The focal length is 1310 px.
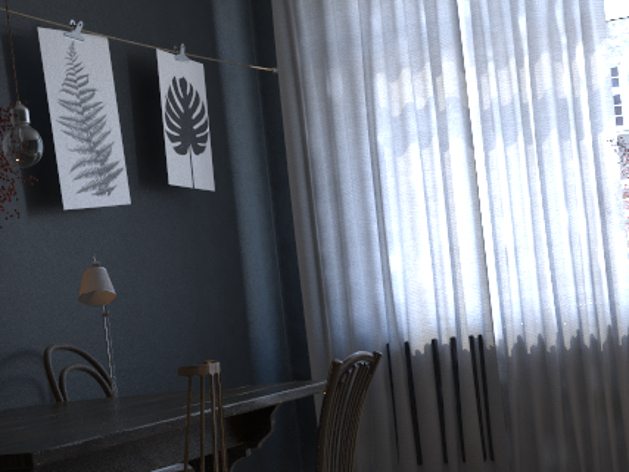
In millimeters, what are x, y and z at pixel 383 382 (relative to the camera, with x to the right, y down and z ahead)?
(333, 705, 6241)

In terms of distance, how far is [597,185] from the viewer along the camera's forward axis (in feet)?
19.0

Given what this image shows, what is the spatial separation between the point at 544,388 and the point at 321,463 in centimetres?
269

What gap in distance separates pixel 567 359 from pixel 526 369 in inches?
8.5

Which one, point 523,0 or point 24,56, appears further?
point 523,0

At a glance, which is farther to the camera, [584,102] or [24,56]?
[584,102]

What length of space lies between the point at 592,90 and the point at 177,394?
2.65 metres

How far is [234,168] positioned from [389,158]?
75cm

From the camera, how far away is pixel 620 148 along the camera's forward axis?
6.18 m

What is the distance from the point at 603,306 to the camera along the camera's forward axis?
5.80m

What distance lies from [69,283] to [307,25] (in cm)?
205

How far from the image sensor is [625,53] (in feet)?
20.3

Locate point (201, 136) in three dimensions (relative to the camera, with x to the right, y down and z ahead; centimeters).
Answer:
(-50, -43, 585)

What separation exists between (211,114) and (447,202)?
1.17 meters

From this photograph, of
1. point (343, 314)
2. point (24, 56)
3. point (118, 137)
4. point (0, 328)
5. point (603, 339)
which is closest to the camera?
point (0, 328)

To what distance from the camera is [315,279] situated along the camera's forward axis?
21.0ft

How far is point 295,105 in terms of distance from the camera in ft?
21.1

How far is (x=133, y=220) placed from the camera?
17.9 feet

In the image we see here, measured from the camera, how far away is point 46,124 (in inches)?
196

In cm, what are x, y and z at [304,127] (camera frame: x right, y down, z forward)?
(-5, -52, 641)

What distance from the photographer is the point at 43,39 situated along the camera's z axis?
487 cm

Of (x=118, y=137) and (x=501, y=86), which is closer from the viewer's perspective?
(x=118, y=137)

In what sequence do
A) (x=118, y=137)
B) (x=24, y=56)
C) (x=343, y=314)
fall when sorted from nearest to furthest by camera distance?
(x=24, y=56) → (x=118, y=137) → (x=343, y=314)
